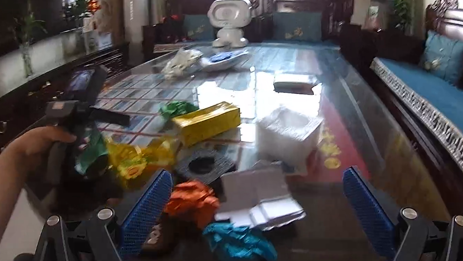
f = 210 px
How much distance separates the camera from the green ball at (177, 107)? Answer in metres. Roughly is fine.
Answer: Depth: 0.42 m.
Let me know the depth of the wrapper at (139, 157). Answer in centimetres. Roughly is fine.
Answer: Estimated at 24 cm.
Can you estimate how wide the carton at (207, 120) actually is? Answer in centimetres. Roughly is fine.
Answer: Around 6 cm across.
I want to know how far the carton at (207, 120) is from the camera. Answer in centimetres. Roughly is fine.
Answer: Depth: 35 cm.
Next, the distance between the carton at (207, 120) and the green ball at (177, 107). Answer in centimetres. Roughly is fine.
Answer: Roughly 11 cm.
